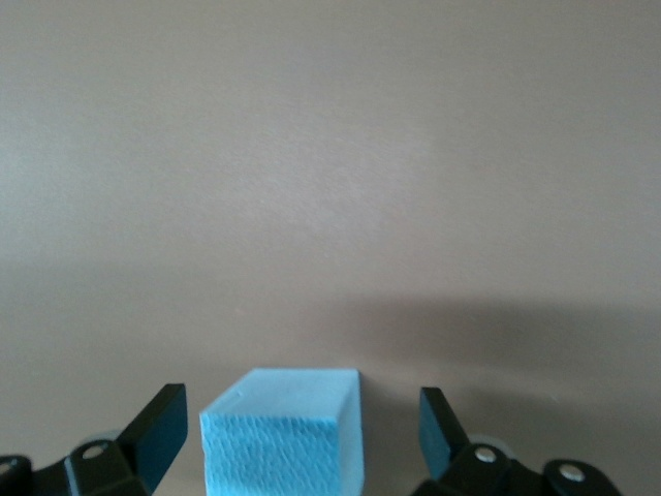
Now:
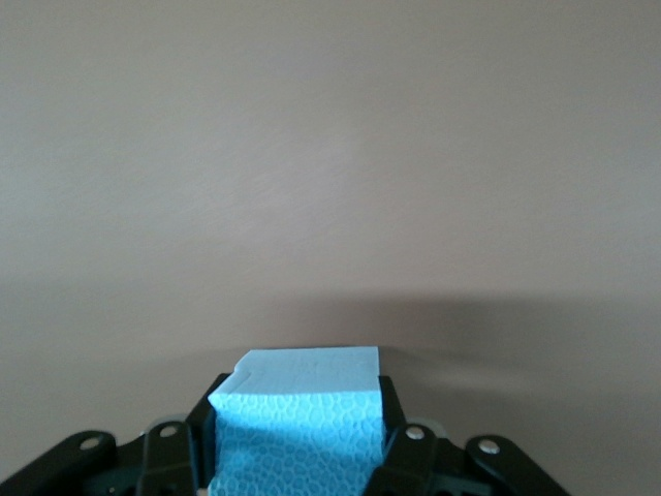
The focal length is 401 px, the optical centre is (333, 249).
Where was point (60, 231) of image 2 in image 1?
[161, 210]
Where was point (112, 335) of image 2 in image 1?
[203, 305]
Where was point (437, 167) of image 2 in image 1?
[516, 156]
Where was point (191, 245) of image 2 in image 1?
[277, 225]
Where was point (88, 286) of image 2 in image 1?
[183, 260]
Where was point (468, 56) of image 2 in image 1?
[553, 45]
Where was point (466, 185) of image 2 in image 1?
[545, 174]
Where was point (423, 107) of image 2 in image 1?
[505, 97]
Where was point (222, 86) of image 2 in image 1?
[310, 77]
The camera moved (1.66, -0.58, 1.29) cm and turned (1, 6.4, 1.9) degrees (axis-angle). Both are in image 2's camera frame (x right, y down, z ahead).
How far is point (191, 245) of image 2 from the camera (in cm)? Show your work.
Same point in image 1: (277, 225)
Lens distortion: small
With the camera's turn undone = (277, 225) rotated by (-1, -6.4, -1.9) degrees = (230, 234)
Shift in x = 230 - 191 = 39 px
Pixels from centre = 230 - 333 = -103 px
Depth = (focal length · move right - pixels from centre · move ahead) / shift = (401 · 1.66 - (-103) · 1.29) / 39 = (665.66 - (-132.87)) / 39 = 798.53 / 39 = 20.5 cm
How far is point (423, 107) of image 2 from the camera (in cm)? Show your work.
Same point in image 1: (505, 97)
Lens distortion: small
With the camera's turn undone = (505, 97) rotated by (-1, -6.4, -1.9) degrees = (449, 106)
Shift in x = 449 - 423 = 26 px
Pixels from centre = 449 - 333 = 116 px
Depth = (focal length · move right - pixels from centre · move ahead) / shift = (401 · 1.66 - 116 · 1.29) / 26 = (665.66 - 149.64) / 26 = 516.02 / 26 = 19.8 cm
